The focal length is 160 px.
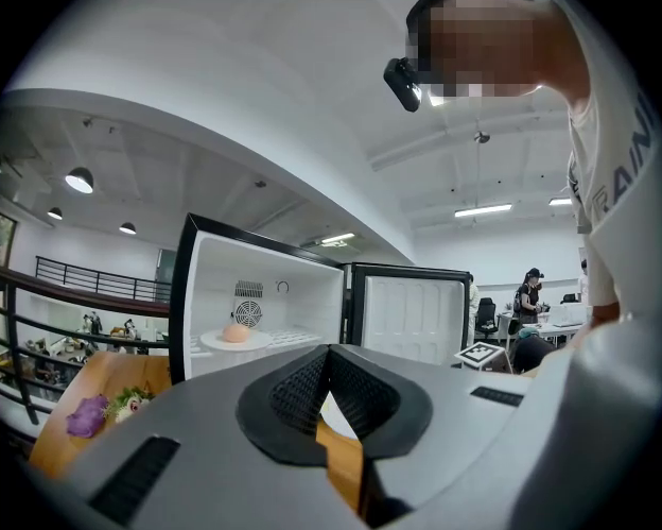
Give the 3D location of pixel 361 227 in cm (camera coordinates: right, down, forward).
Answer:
(45.0, -55.4, 233.1)

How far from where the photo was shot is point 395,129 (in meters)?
1.964

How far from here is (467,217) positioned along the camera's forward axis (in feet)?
11.179

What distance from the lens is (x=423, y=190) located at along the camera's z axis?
3073 millimetres

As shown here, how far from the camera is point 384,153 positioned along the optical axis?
7.775 ft

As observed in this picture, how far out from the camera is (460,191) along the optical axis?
2.826m

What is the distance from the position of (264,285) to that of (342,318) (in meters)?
0.267

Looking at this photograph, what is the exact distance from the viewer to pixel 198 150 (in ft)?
5.274

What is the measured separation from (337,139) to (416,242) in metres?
3.566

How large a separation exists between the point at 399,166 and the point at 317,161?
1.846m

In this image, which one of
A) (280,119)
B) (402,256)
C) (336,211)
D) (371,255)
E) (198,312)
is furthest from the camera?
(371,255)

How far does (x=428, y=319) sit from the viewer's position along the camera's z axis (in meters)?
0.433

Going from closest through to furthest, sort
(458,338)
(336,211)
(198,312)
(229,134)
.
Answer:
(198,312), (458,338), (229,134), (336,211)

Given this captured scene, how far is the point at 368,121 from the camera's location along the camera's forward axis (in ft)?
6.283

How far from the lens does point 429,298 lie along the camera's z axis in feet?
1.452

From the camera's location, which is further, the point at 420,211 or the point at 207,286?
the point at 420,211

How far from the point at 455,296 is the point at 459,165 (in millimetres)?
3289

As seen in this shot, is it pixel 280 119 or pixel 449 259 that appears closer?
pixel 280 119

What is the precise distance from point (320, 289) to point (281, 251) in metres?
0.231

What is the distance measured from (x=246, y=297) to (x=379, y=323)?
39.6 cm

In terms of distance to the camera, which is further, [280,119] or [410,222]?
[410,222]

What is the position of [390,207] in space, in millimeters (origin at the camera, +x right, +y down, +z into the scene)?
(1253, -1200, 3140)

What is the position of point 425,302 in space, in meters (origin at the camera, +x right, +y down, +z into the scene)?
(0.289, 0.113, 0.441)
